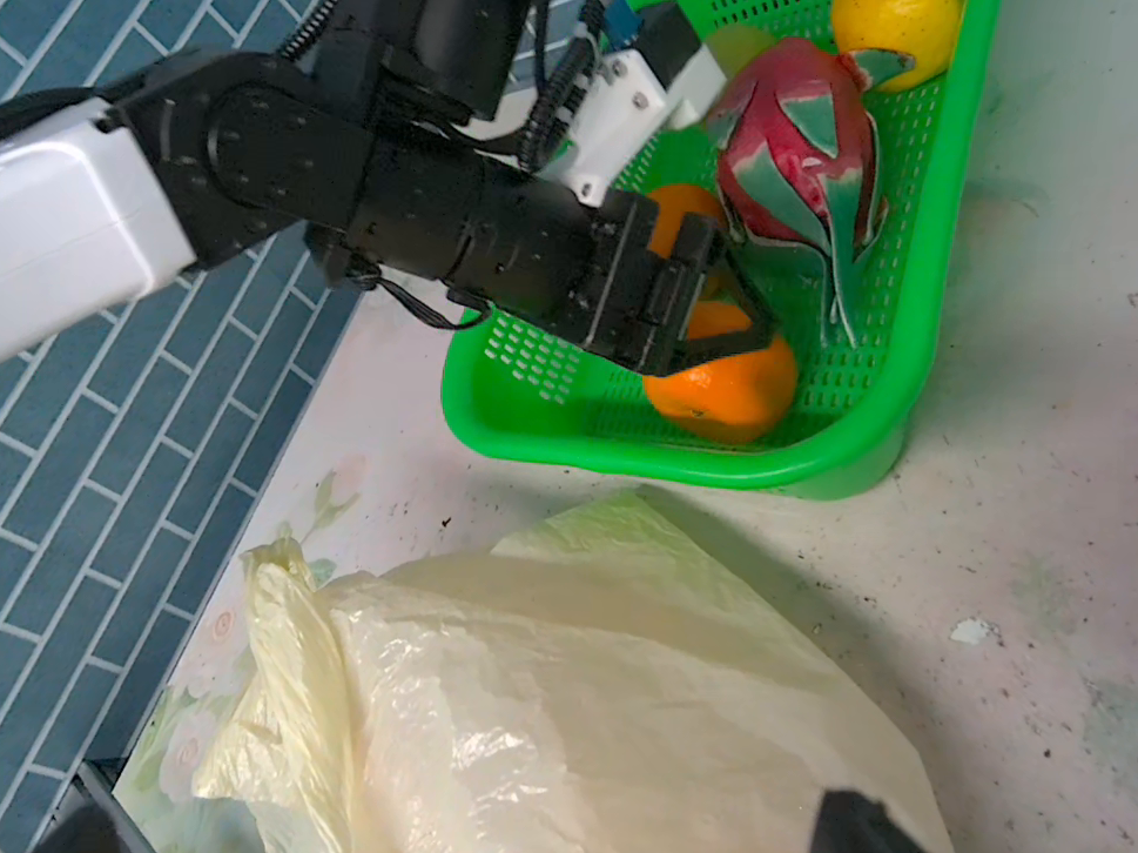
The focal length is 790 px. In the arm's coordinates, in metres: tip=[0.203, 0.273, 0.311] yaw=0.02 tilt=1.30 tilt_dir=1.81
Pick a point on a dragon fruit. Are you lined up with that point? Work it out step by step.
Dragon fruit: at (792, 160)
Spot straight below the gripper: below the image
Error right in the image ≈ 0.067 m
Error up in the image ≈ 0.338 m
Image right, in the arm's axes = (cos(yaw), sin(yaw)) = (cos(0.02), sin(0.02)) = (1.000, 0.020)
Image up, in the arm's axes = (-sin(yaw), cos(yaw)) = (-0.020, 1.000)
Move = error right * image right + error up * image up = 0.067 * (1.000, 0.020) + 0.338 * (-0.020, 1.000) = (0.060, 0.339) m
Goal = tip + move = (0.203, 0.273) + (0.060, 0.339) = (0.263, 0.612) m
Length of the move = sqrt(0.060^2 + 0.339^2) = 0.344 m
Lined up (within 0.02 m)? 0.344 >= 0.02, so no
